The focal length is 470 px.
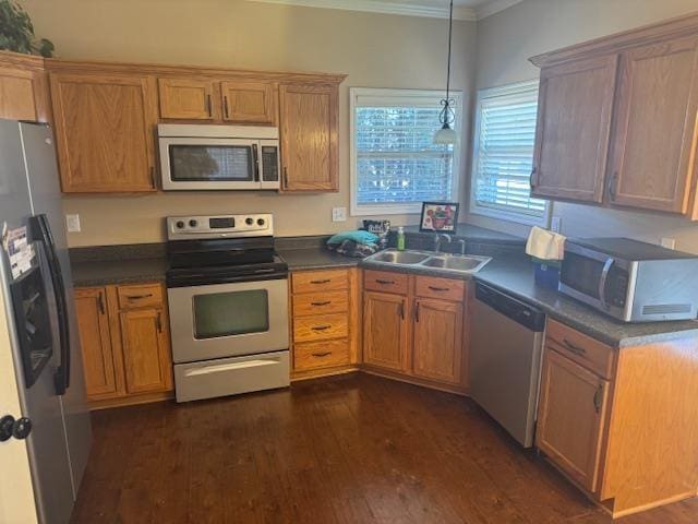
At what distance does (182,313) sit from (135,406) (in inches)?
28.3

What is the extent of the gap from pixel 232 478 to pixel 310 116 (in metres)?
2.39

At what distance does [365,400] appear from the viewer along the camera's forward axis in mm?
3236

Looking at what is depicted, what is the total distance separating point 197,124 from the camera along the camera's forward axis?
10.4 ft

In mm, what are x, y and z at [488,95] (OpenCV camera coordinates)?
(1147, -1372, 3908)

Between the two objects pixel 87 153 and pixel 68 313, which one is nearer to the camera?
pixel 68 313

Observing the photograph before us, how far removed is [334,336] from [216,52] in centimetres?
222

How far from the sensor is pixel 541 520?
7.11 feet

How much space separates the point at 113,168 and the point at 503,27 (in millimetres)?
3045

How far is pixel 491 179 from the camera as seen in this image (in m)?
4.00

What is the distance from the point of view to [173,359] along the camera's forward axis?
310 cm

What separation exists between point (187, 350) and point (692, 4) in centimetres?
338

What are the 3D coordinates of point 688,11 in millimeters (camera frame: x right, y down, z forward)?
(1655, -1219, 2309)

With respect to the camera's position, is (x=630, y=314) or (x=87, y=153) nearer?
(x=630, y=314)

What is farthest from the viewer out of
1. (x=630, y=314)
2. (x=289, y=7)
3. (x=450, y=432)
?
(x=289, y=7)

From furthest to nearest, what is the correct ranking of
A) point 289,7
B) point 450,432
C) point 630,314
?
1. point 289,7
2. point 450,432
3. point 630,314

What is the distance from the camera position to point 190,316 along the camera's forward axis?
10.0 ft

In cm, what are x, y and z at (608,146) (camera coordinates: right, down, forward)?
(130, -58, 238)

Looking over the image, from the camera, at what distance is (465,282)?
308 centimetres

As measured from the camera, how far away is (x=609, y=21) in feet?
9.09

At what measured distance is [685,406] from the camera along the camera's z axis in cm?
218

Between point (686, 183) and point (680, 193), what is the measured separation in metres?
0.05

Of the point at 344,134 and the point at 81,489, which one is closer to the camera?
the point at 81,489
